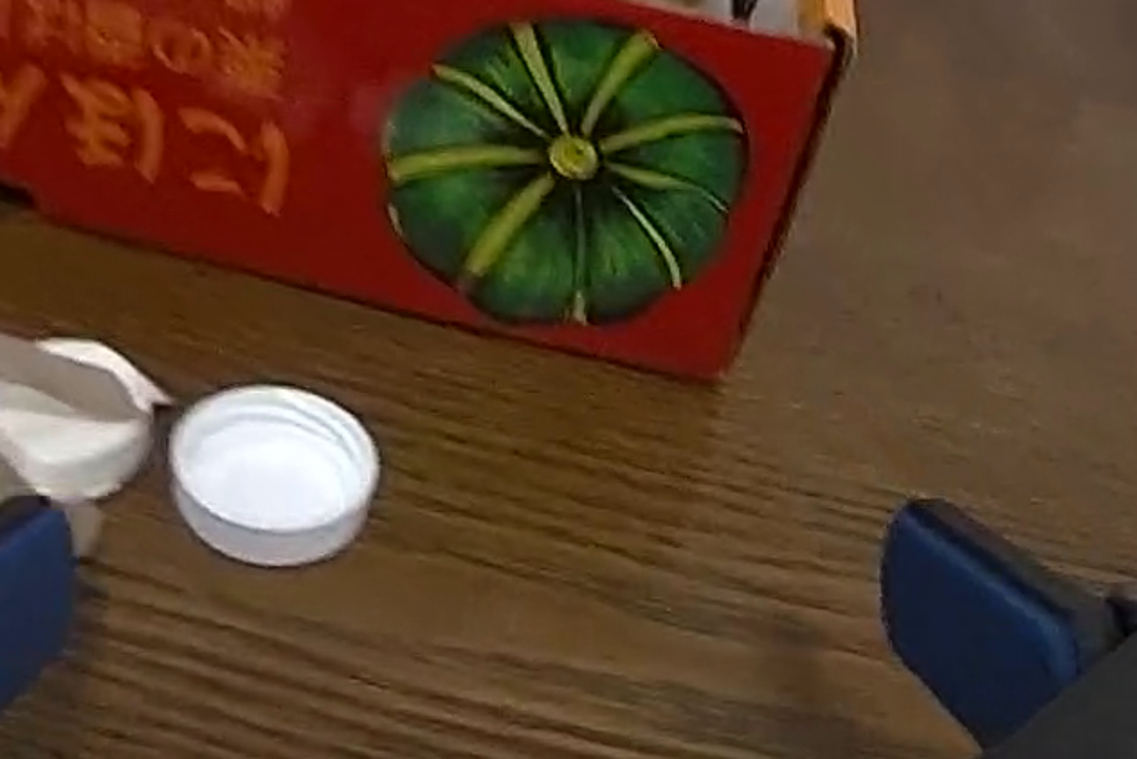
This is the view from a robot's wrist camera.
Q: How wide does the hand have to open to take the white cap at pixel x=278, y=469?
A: 3.0 centimeters
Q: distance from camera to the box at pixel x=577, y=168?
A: 21.8 centimeters
